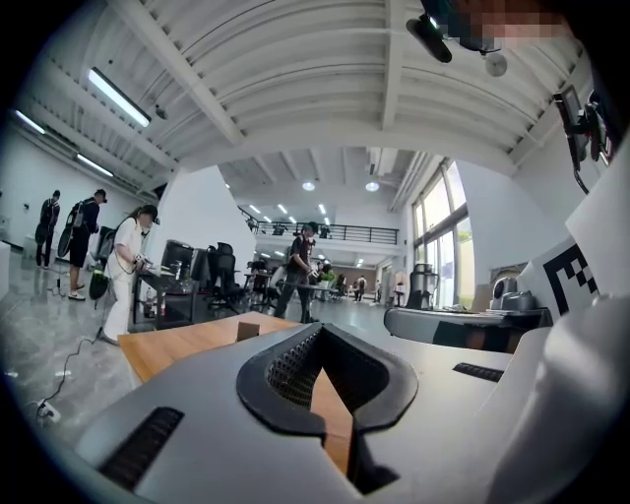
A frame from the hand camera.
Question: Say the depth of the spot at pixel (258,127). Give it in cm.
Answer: 153 cm

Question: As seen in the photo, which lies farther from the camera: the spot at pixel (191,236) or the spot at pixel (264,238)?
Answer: The spot at pixel (264,238)

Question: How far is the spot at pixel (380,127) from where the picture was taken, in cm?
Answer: 124 cm

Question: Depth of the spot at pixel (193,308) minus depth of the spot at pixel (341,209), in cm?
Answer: -553 cm

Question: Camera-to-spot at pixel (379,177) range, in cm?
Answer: 542 cm

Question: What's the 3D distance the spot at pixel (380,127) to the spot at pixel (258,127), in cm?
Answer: 150 cm

